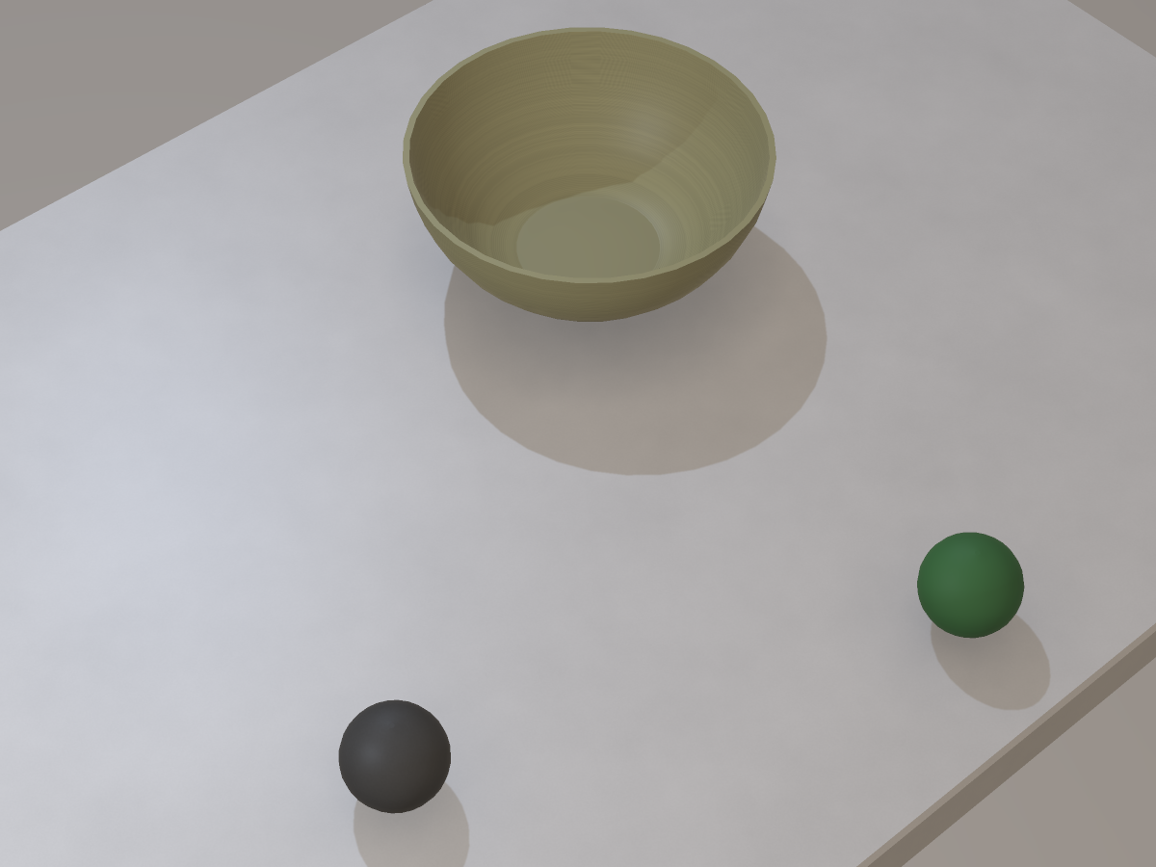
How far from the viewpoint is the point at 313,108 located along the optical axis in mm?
1159

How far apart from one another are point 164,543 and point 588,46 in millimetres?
314

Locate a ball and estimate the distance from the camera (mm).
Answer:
(394, 756), 869 mm

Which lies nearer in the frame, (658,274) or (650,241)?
(658,274)

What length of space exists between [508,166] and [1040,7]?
30.7 cm

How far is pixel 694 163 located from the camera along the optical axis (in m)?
1.102

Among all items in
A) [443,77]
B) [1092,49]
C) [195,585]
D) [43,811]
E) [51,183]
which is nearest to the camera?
[43,811]

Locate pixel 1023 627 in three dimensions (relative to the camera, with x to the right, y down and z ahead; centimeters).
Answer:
(18.3, 8.0, 95.7)

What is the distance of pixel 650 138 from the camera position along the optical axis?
3.651 ft

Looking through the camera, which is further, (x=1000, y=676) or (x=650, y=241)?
(x=650, y=241)

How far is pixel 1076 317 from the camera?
1.070 metres

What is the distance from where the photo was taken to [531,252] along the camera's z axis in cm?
108.9

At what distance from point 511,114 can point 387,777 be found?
0.370 meters

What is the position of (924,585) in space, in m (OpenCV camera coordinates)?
(0.139, 0.061, 0.936)

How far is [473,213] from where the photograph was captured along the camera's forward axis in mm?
1091

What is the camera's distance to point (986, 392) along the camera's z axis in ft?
3.411

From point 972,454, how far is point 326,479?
0.922 ft

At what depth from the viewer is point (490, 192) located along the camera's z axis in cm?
110.2
